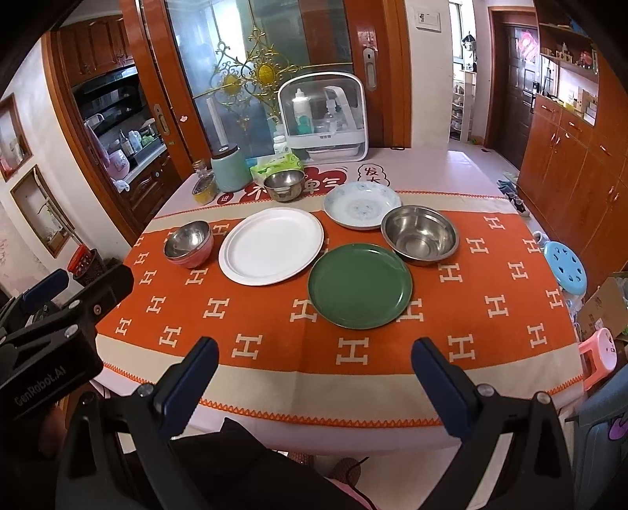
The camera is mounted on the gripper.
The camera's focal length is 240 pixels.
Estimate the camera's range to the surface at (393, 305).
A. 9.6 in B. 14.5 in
B
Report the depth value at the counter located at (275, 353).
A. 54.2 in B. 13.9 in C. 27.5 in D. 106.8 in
B
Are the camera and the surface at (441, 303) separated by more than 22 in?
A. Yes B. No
B
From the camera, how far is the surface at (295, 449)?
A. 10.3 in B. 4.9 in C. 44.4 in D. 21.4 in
A
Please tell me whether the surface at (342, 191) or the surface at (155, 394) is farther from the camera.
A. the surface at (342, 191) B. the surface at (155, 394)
A
